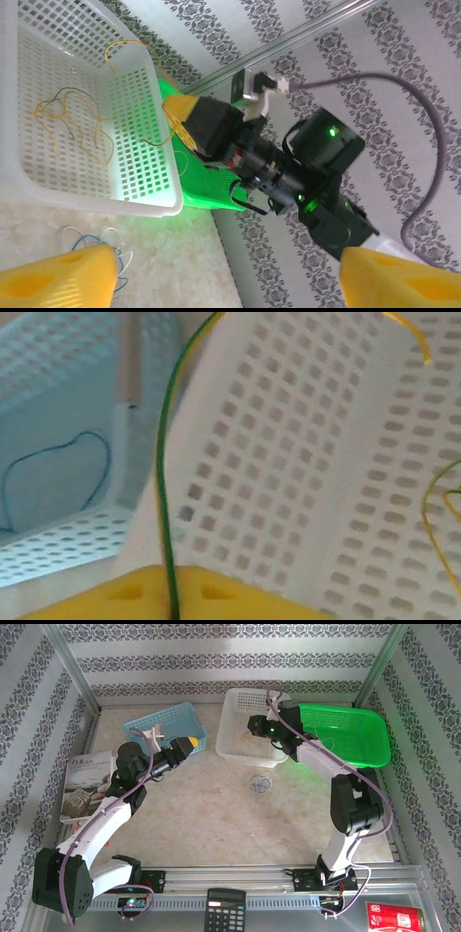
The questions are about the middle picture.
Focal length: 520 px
The side offset from the fingertips to the white basket at 301,402 works out to 7cm to the right.
Along the tool axis, the white basket at 301,402 sits beyond the tool tip by 17cm.
